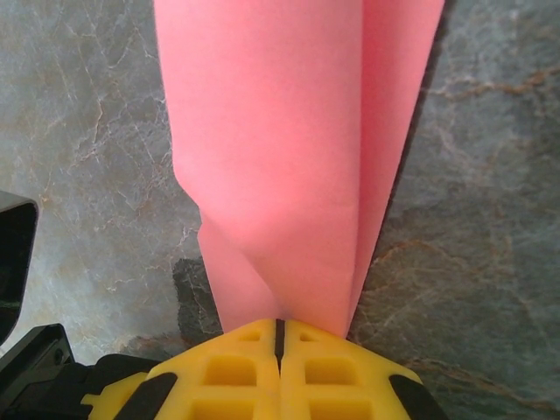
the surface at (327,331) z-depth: 3.2 inches.
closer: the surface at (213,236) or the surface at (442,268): The surface at (442,268).
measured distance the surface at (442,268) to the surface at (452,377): 0.9 inches.
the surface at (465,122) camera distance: 2.2 inches.
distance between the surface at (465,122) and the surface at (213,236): 2.7 inches.
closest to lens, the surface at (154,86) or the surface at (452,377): The surface at (452,377).
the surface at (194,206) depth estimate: 4.1 inches.
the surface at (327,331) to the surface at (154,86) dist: 3.3 inches.
